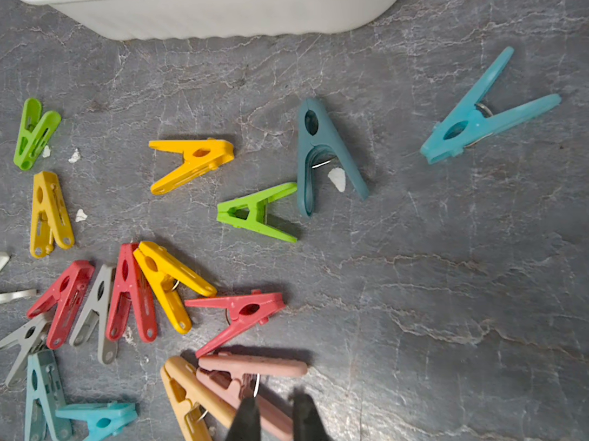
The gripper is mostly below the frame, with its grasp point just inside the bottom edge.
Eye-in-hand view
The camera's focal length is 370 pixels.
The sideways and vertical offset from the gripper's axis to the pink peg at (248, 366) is 1.1 cm to the left and 5.7 cm down.
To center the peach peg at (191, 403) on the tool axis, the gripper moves 4.1 cm to the left and 8.1 cm down.
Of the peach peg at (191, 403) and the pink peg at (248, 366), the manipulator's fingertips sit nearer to the pink peg.
